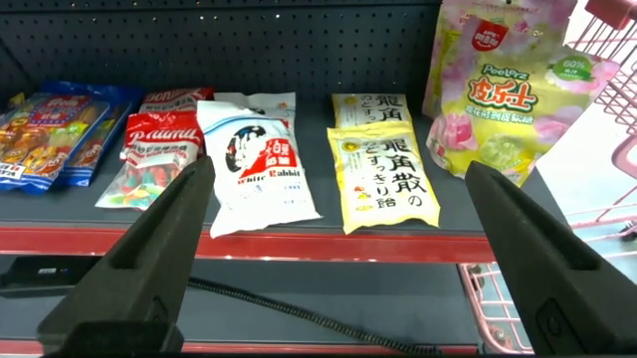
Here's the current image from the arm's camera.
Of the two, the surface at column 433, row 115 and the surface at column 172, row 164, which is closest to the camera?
The surface at column 172, row 164 is closest.
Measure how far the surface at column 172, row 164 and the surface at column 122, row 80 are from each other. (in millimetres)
About 218 mm.
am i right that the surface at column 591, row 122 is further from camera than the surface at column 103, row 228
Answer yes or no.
yes
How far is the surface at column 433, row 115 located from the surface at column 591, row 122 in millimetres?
Estimated: 300 mm.
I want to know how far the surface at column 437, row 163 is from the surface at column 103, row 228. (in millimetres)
My estimate is 407 mm.
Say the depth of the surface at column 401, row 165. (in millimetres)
Somewhere near 394 mm.
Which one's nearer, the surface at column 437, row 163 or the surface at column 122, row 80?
The surface at column 437, row 163 is the nearer one.
